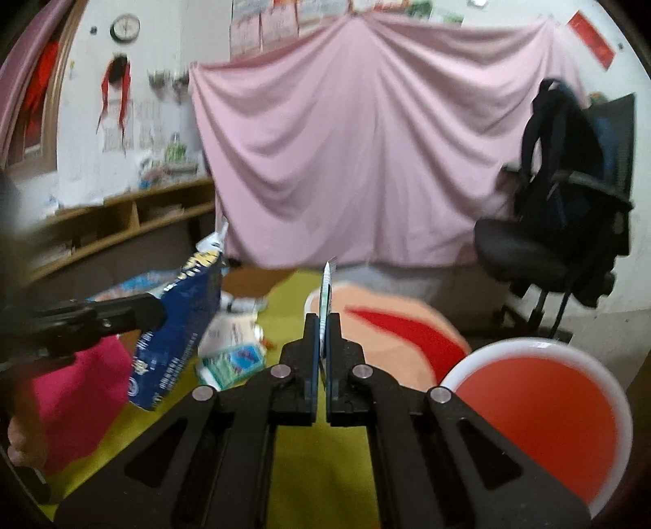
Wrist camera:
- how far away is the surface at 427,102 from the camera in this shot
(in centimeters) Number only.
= 78.1
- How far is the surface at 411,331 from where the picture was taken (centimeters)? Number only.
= 25.5
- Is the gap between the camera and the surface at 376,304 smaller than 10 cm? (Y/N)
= N.
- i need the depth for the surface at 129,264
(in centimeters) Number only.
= 102.8
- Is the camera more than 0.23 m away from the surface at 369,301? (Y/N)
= Y.
